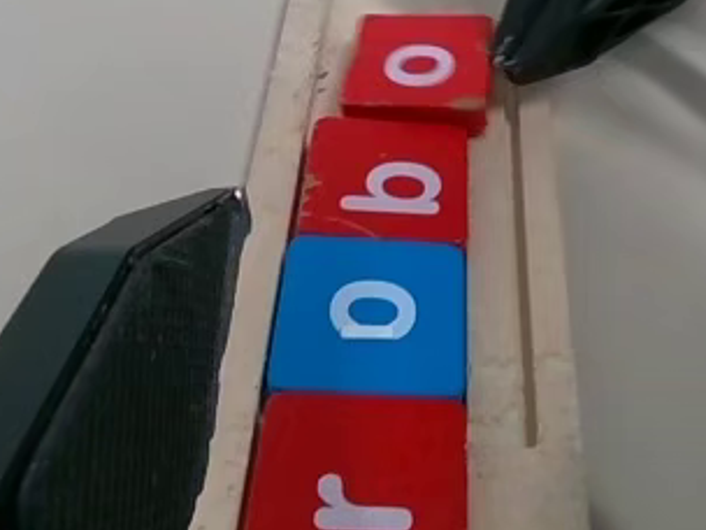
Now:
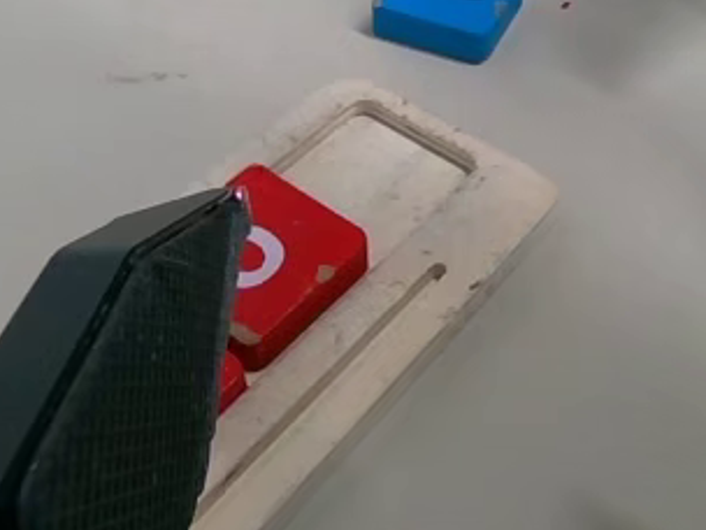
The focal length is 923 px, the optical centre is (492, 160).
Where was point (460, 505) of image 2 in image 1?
[579, 435]
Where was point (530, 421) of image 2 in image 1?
[655, 376]
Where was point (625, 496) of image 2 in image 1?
out of view
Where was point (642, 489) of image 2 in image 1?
out of view
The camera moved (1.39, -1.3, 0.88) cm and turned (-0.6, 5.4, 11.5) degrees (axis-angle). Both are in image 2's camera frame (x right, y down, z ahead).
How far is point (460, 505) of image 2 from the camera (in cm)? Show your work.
Match in image 1: (579, 435)
Lens distortion: small
Without the rotation = (579, 435) rotated by (0.6, -5.4, -11.5) degrees = (544, 409)
Disparity in y = 409 - 505 = -96 px
Pixels from centre = 409 - 160 = 249 px
Depth = (focal length * move down - pixels from centre * move ahead) / disparity = (923 * (-1.3) - 249 * 0.88) / (-96) = (-1199.9 - 219.12) / (-96) = -1419.02 / (-96) = 14.8 cm
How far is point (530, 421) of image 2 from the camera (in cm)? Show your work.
Match in image 1: (655, 376)
Lens distortion: small
Without the rotation = (655, 376) rotated by (0.6, -5.4, -11.5) degrees = (605, 335)
Disparity in y = 335 - 421 = -86 px
Pixels from centre = 335 - 160 = 175 px
Depth = (focal length * move down - pixels from centre * move ahead) / disparity = (923 * (-1.3) - 175 * 0.88) / (-86) = (-1199.9 - 154) / (-86) = -1353.9 / (-86) = 15.7 cm
